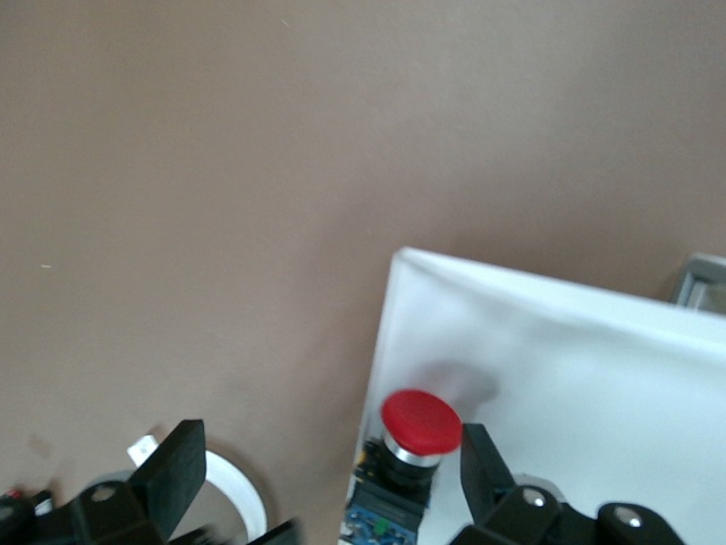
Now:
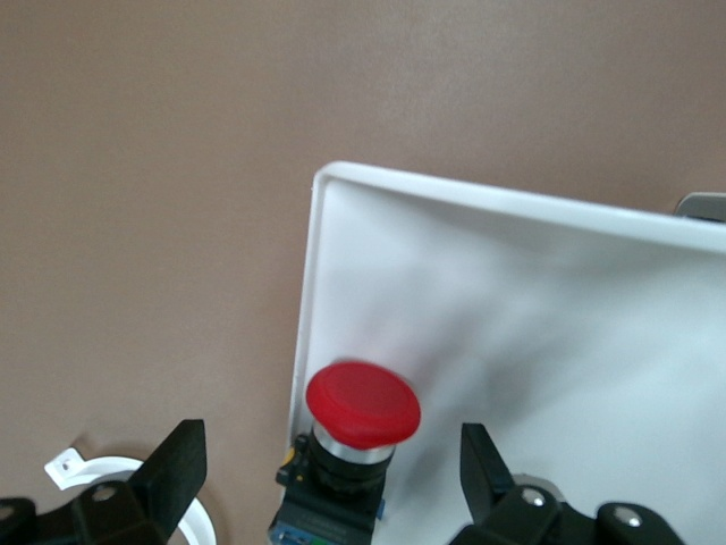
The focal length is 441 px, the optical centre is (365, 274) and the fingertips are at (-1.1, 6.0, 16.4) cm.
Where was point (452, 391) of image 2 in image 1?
[486, 415]
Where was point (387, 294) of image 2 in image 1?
[444, 343]
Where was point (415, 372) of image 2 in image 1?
[459, 401]
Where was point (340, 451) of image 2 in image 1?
[404, 457]
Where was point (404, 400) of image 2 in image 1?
[451, 421]
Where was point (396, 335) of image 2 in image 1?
[446, 372]
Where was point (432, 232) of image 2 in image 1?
[476, 299]
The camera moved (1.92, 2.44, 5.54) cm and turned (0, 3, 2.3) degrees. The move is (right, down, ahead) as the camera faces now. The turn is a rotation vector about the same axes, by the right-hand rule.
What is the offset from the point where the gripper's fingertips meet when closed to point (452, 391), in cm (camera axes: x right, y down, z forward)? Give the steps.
Same point in image 1: (486, 415)
Lens distortion: small, but the point shifts too little to triangulate reliably
Depth ~ 17.7 cm
Right of the camera = (x - centre x) * depth / focal length = (452 - 365) * 17.7 / 441 = 3.5 cm
Down from the camera = (y - centre y) * depth / focal length = (391 - 274) * 17.7 / 441 = 4.7 cm
From the fingertips = (right, down, depth) - fingertips = (3.5, 4.7, 17.7) - (-1.1, 6.0, 16.4) = (4.6, -1.3, 1.3) cm
If I closed now, would that point be between the fingertips? maybe
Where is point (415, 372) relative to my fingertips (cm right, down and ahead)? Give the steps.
Same point in image 1: (459, 401)
Lens distortion: small
Corrected for the turn = (459, 401) rotated by (0, -3, -2.3) degrees = (440, 396)
Shift in x = 440 - 415 = 25 px
Pixels from centre = 440 - 365 = 75 px
Depth = (focal length * move right - pixels from centre * move ahead) / shift = (441 * 1.92 - 75 * 5.54) / 25 = (846.72 - 415.5) / 25 = 431.22 / 25 = 17.2 cm
Right of the camera = (x - centre x) * depth / focal length = (415 - 365) * 17.2 / 441 = 2.0 cm
Down from the camera = (y - centre y) * depth / focal length = (372 - 274) * 17.2 / 441 = 3.8 cm
From the fingertips = (right, down, depth) - fingertips = (2.0, 3.8, 17.2) - (-1.1, 6.0, 16.4) = (3.1, -2.2, 0.8) cm
If I closed now, would that point be between the fingertips? no
